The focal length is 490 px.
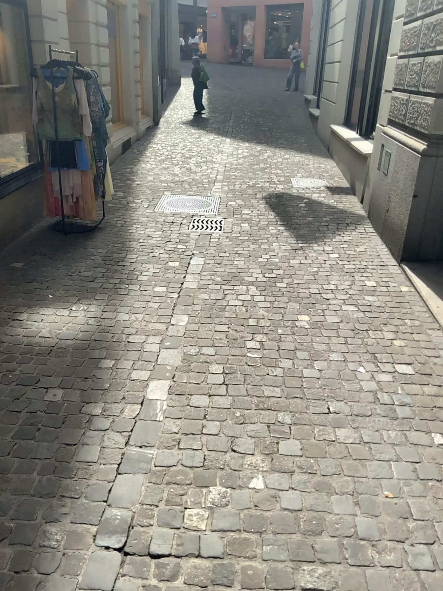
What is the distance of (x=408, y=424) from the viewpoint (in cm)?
238

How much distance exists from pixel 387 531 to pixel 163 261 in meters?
3.04

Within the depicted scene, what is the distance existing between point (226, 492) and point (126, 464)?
0.45 metres

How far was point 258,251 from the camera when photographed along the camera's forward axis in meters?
4.72

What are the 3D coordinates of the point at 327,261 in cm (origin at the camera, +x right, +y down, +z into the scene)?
(99, -26, 454)

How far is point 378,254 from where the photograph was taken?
4.75m

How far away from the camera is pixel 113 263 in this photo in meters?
4.28

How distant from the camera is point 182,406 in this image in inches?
97.6

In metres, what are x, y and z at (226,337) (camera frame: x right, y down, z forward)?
(0.04, 0.31, 3.16)

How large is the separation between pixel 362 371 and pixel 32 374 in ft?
6.10

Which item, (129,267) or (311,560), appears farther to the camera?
(129,267)

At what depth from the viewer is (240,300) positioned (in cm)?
369

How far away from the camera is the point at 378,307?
3.64 m

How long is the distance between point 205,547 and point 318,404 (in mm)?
1032

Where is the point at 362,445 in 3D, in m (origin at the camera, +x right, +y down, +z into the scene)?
(0.64, 0.71, 2.23)

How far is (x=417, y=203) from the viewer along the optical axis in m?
4.18

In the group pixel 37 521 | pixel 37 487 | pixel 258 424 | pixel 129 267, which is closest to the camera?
pixel 37 521

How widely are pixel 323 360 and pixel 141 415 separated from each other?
1.15 metres

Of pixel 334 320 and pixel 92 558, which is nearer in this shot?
pixel 92 558

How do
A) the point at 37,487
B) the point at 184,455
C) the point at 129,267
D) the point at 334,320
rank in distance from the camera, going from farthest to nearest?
the point at 129,267
the point at 334,320
the point at 184,455
the point at 37,487

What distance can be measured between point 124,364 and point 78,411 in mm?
474

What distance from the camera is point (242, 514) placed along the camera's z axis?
1.84 meters
